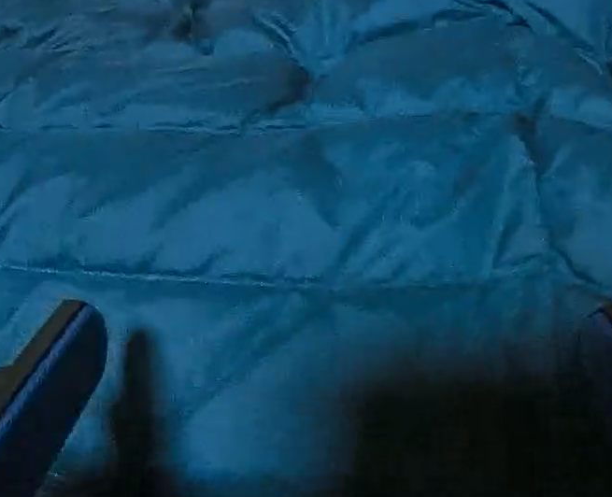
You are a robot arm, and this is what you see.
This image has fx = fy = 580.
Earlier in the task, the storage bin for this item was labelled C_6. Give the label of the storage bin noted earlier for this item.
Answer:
The storage bin was labelled C_6.
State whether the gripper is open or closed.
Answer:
The gripper is open, with its fingers spread wide apart.
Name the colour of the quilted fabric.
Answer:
Blue
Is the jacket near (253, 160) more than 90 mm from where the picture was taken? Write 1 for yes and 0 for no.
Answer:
1
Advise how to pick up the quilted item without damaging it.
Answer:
Pinch a loose fold of the fabric gently and lift slowly so it doesn't snag or tear.
